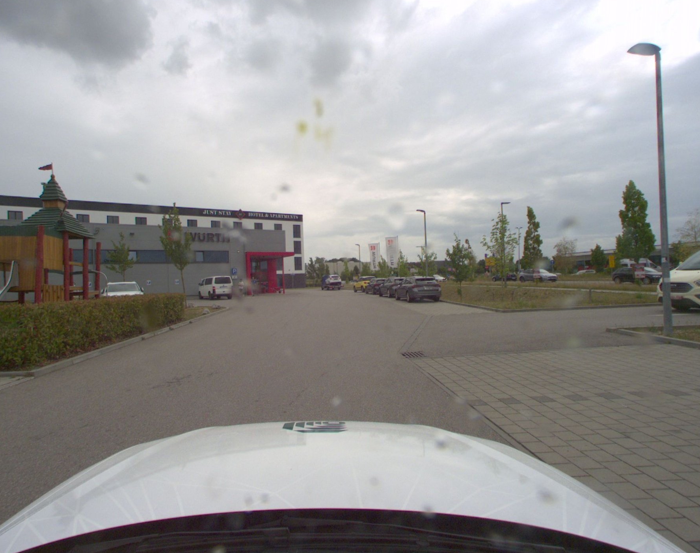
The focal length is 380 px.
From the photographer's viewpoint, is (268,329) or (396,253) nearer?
(268,329)

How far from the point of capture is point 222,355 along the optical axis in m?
7.49

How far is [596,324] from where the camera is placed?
35.1 feet

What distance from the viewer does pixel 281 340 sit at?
931 centimetres

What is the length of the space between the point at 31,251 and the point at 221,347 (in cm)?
694

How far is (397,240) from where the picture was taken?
50053 millimetres

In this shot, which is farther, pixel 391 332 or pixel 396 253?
pixel 396 253

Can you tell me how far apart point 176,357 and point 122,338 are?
2.95 metres

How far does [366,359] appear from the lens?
7118 millimetres

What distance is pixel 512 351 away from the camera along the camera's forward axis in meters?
7.67

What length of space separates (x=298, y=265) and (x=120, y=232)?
1780 inches

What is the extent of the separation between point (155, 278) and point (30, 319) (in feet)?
96.5

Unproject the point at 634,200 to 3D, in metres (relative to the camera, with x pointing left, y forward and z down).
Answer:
(-17.50, 26.03, -4.66)

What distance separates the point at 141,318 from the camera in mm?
10407

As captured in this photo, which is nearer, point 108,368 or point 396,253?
point 108,368

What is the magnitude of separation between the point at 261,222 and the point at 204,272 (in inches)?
1450

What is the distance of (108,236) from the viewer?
30714mm

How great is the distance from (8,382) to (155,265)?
30.3m

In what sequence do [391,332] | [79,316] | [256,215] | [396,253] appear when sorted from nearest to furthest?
[79,316], [391,332], [396,253], [256,215]

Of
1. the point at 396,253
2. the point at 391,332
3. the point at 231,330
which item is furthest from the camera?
the point at 396,253

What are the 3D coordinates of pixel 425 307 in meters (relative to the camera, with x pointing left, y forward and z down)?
(-3.36, 18.36, 1.43)

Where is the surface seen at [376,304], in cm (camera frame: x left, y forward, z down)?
(-135, 2155, 151)

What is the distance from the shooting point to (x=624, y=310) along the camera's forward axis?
44.6 feet
